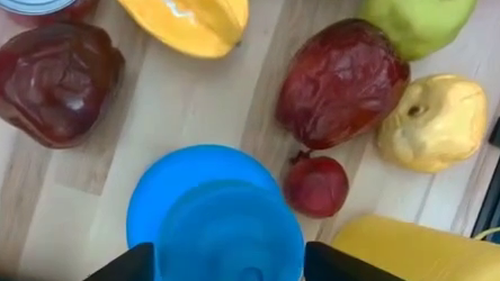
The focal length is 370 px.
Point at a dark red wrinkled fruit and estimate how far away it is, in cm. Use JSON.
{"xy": [53, 80], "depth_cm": 20.5}
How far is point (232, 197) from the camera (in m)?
0.10
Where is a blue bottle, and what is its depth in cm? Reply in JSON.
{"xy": [216, 250], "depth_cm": 10.2}
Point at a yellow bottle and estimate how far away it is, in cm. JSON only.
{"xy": [452, 274], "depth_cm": 19.2}
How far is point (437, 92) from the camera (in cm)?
25.0
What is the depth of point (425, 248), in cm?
22.0
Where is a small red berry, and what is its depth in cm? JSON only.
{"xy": [317, 184], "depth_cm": 26.2}
